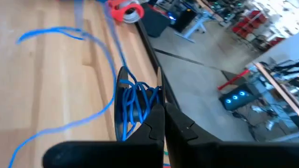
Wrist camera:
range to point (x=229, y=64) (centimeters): 411.2
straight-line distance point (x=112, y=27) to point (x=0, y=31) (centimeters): 28.7
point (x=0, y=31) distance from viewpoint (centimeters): 27.6
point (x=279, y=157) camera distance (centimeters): 3.4
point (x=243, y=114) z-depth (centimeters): 272.1
